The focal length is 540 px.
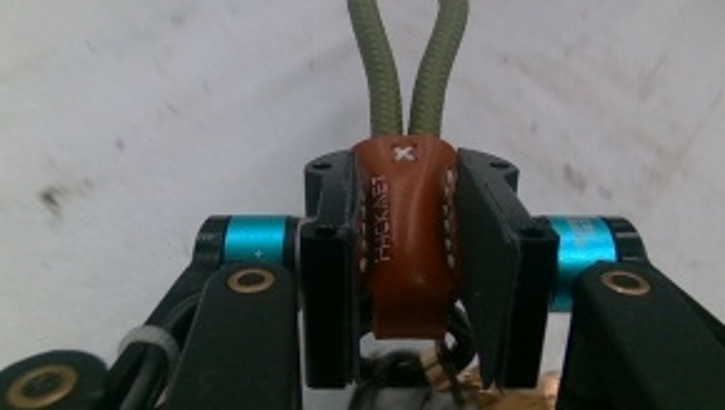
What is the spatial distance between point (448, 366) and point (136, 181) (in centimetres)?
9.4

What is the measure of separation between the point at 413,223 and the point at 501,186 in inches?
0.67

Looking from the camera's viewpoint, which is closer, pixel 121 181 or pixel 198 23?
pixel 121 181

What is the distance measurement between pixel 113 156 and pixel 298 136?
0.051 metres

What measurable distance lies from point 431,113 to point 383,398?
0.061m

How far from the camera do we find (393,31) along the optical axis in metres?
0.191

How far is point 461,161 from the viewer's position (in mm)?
103

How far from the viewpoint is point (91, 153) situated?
0.476 feet

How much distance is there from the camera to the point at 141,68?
16.5 cm

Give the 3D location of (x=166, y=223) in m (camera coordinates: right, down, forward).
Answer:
(-0.050, 0.005, 0.136)

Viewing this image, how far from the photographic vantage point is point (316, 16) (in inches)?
7.49

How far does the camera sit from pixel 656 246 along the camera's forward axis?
0.497ft

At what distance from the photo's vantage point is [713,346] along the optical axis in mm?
62

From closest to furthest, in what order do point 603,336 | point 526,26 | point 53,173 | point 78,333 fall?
1. point 603,336
2. point 78,333
3. point 53,173
4. point 526,26

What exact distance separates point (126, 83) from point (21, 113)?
0.097 feet

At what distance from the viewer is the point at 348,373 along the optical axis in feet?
0.281

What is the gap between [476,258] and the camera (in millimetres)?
91

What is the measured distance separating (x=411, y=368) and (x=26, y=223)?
9.9 centimetres

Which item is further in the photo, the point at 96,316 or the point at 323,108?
the point at 323,108

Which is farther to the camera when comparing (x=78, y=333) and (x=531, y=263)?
(x=78, y=333)

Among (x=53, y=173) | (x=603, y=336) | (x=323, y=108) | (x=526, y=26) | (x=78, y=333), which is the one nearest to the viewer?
(x=603, y=336)

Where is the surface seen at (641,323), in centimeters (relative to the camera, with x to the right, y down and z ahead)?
(3.4, 1.4, 6.6)

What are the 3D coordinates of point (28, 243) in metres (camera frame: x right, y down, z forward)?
(-0.080, 0.009, 0.128)
